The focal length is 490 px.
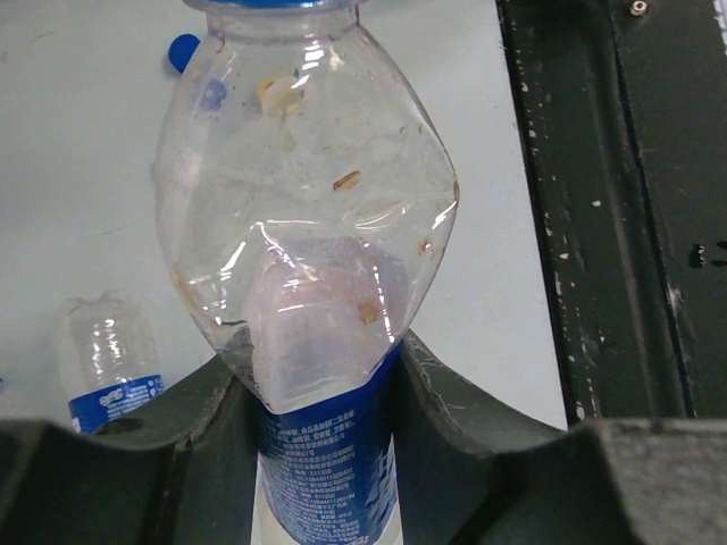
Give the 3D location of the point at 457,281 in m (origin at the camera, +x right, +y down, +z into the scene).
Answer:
(0.061, 0.006, 0.325)

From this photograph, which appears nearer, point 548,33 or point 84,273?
point 548,33

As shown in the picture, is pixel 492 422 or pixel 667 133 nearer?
pixel 492 422

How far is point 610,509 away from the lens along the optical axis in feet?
0.10

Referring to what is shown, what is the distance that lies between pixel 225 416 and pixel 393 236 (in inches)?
1.85

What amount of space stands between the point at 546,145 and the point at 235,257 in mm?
284

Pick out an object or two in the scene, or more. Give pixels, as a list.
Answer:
- clear bottle [308, 193]

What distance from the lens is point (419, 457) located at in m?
0.08

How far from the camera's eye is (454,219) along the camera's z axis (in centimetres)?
33.0

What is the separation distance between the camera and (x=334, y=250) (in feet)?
0.31

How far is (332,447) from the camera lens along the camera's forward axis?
0.11 meters

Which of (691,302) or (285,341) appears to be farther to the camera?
(691,302)

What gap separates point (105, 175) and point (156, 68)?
0.10m

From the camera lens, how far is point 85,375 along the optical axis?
312mm

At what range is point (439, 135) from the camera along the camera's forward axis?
338mm

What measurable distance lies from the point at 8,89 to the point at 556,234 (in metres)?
0.48

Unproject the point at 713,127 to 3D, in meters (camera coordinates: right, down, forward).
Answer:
(0.210, -0.087, 0.301)

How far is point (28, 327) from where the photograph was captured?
0.39 metres
